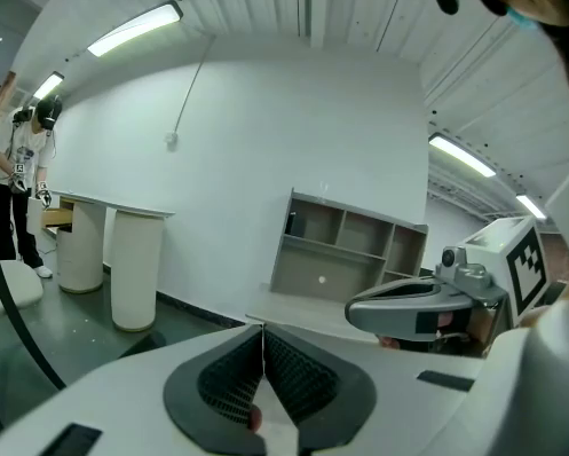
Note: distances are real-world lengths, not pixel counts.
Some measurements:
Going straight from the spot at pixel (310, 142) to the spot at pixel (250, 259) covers 35 inches.
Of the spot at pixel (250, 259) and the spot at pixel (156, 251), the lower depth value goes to the spot at pixel (156, 251).
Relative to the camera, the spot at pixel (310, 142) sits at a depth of 44 inches.
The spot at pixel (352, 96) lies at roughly 44 inches from the camera.
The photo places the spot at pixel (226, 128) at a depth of 45 inches.
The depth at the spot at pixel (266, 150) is 44 inches.
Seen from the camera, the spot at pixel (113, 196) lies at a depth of 46 inches.
